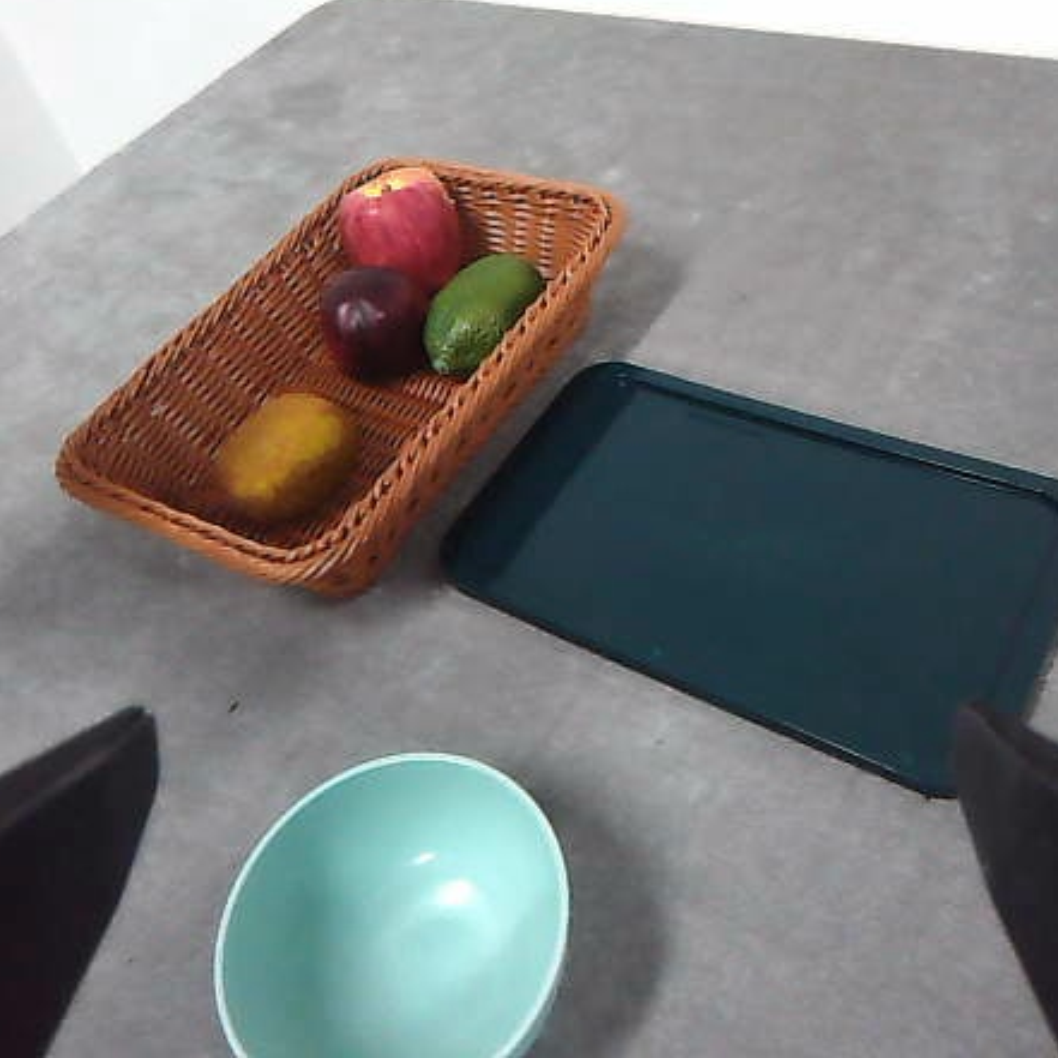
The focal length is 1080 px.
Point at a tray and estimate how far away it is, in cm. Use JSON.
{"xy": [776, 567], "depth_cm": 48.2}
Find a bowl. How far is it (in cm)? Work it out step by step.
Location: (392, 912)
Opposite edges: (226, 905), (569, 905)
Size in pixels = 569 - 226 = 343 px
Actual size ≈ 11.7 cm
Depth = focal length * actual size / size in pixels = 1080 * 11.7 / 343 = 36.8 cm
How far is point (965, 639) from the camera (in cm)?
44.0
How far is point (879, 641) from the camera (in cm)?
44.7
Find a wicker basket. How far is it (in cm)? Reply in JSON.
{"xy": [176, 461], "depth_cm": 59.0}
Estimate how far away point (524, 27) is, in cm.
89.8
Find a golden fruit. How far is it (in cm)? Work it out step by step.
Location: (286, 457)
Opposite edges: (237, 508), (339, 406)
Size in pixels = sqrt((339 - 237)^2 + (508 - 406)^2) = 144 px
Actual size ≈ 7.1 cm
Depth = focal length * actual size / size in pixels = 1080 * 7.1 / 144 = 53.2 cm
